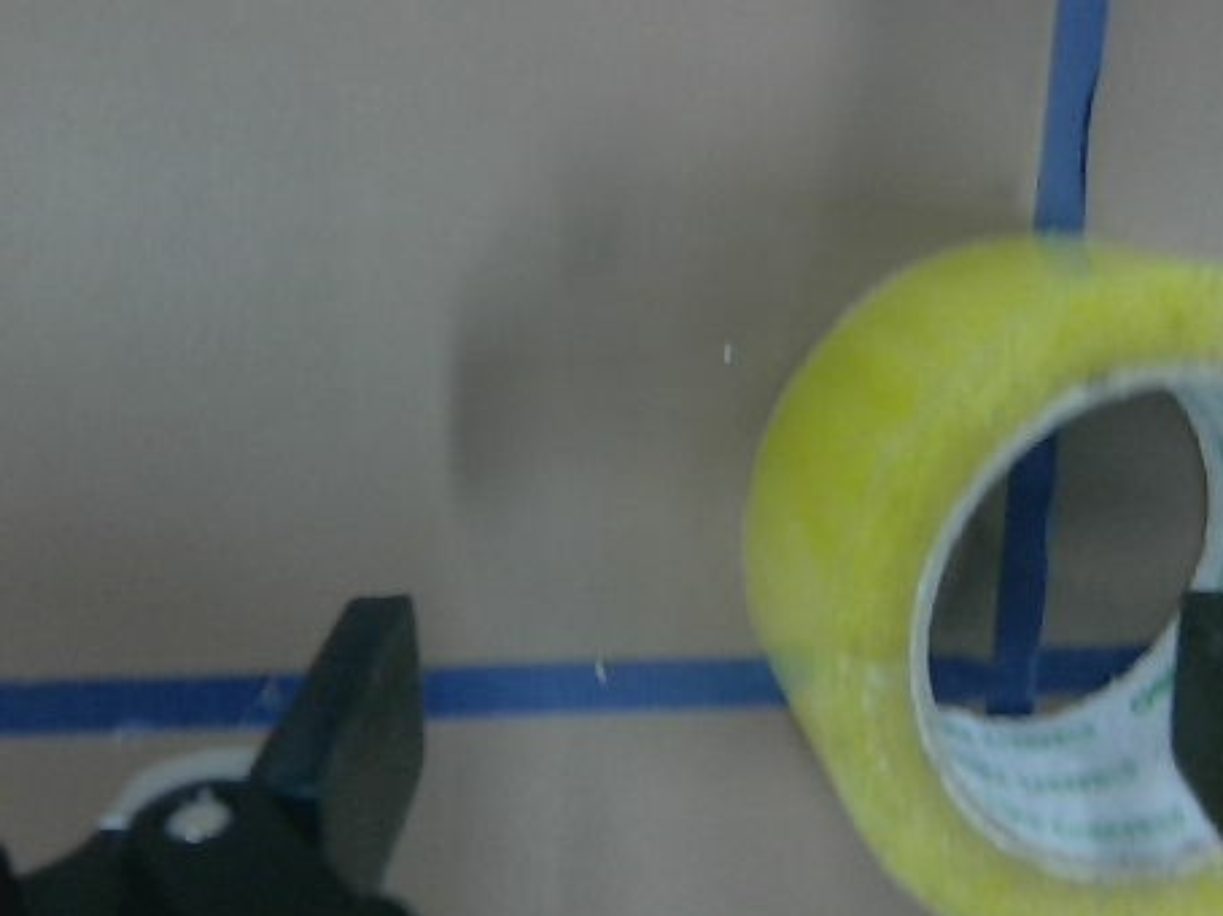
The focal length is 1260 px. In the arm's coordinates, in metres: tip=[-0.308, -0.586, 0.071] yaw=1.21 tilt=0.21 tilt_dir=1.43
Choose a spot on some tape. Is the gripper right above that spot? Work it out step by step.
Tape: pixel (1049, 833)
Spot straight below the gripper: (698, 473)
Error right in the image ≈ 0.049 m
Error up in the image ≈ -0.052 m
Image right, in the arm's axes = (cos(yaw), sin(yaw)) = (cos(1.21), sin(1.21)) = (0.353, 0.936)
Image up, in the arm's axes = (-sin(yaw), cos(yaw)) = (-0.936, 0.353)
Move = error right × image right + error up × image up = 0.049 × (0.353, 0.936) + (-0.052) × (-0.936, 0.353) = (0.066, 0.028) m
New position = tip + move = (-0.308, -0.586) + (0.066, 0.028) = (-0.242, -0.558) m
Distance to move = √(0.066² + 0.028²) = 0.072 m
Lined up (within 0.02 m)? 0.072 ≥ 0.02, so no
